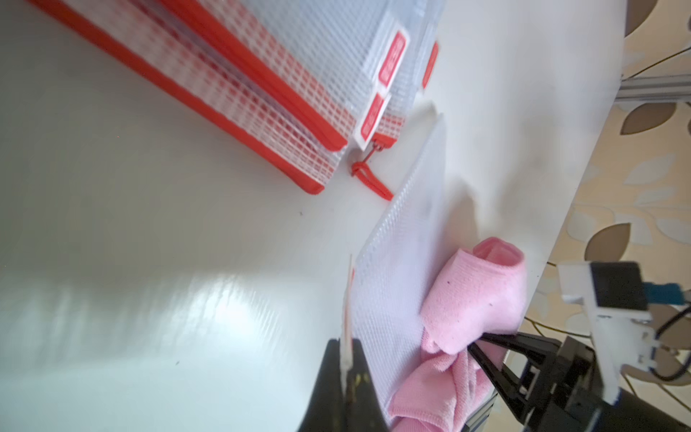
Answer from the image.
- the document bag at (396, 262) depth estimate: 17.2 centimetres
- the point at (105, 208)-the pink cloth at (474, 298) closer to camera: the point at (105, 208)
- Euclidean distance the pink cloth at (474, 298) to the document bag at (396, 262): 8.3 centimetres
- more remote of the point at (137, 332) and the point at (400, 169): the point at (400, 169)
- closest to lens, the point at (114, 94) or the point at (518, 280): the point at (114, 94)
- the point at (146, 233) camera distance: 8.1 centimetres
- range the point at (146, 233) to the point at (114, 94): 4.0 centimetres
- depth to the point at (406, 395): 22.6 centimetres
